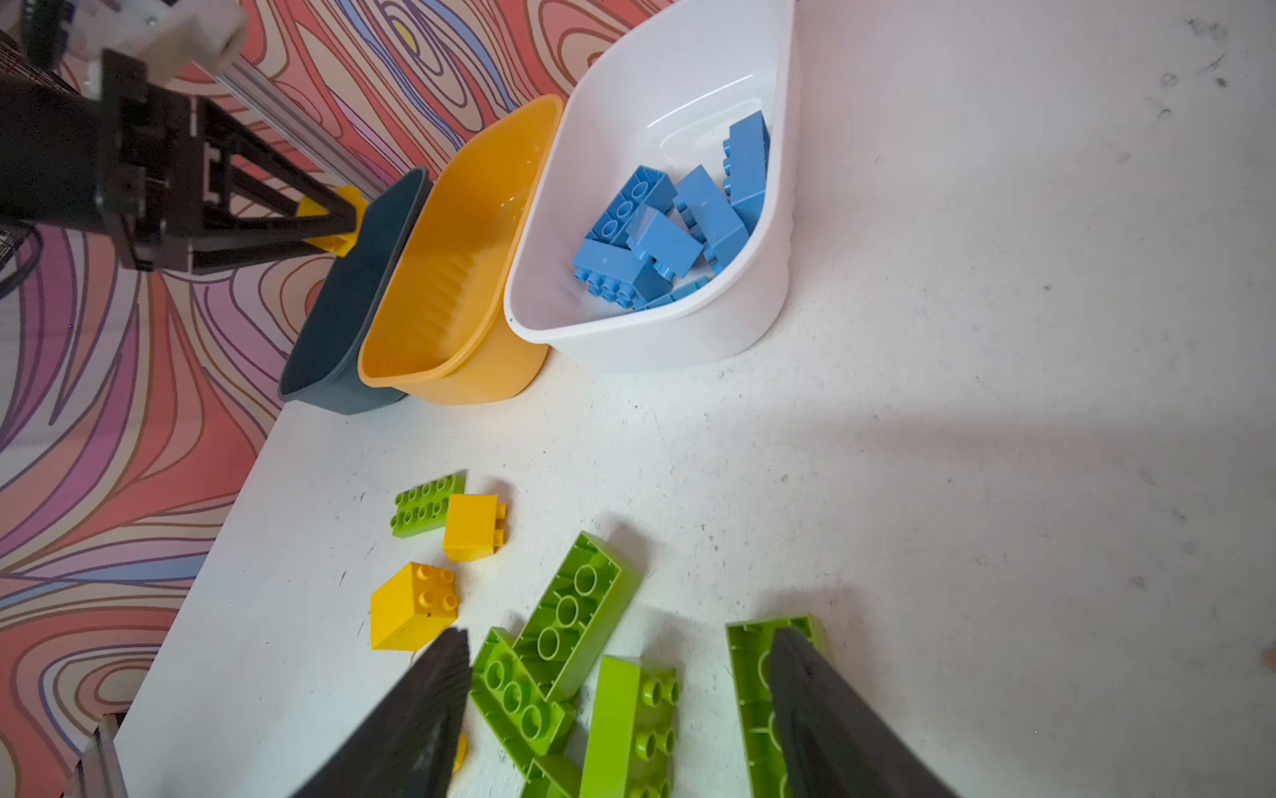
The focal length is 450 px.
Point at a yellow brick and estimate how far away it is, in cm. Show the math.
Location: (414, 602)
Edge pixels: (371, 607), (457, 607)
Size in the image = 457 - 371 = 86 px
Physical size ~ 5.4 cm
Depth = focal length * physical size / size in the image = 450 * 5.4 / 86 = 28.3 cm
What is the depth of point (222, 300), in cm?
60.5
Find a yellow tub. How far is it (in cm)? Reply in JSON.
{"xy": [432, 322], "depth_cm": 40.9}
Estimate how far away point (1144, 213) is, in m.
0.169
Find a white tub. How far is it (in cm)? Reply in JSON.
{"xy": [702, 64], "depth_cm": 32.5}
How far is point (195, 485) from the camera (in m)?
0.587
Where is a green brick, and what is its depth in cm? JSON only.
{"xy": [635, 699], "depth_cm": 16.8}
